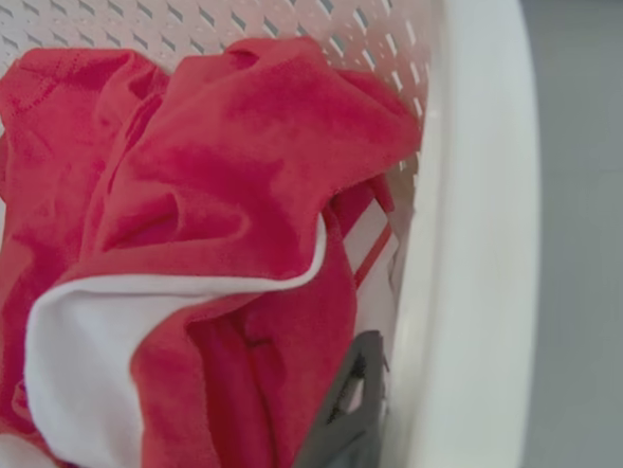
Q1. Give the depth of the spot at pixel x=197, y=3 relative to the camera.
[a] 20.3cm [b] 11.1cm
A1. [a]

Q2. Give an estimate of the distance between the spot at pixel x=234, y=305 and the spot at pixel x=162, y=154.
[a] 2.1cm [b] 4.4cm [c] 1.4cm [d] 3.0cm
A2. [b]

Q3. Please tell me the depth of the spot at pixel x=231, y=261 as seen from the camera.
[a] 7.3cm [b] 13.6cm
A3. [b]

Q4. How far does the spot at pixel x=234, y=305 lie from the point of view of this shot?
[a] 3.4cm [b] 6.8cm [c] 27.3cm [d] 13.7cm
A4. [d]

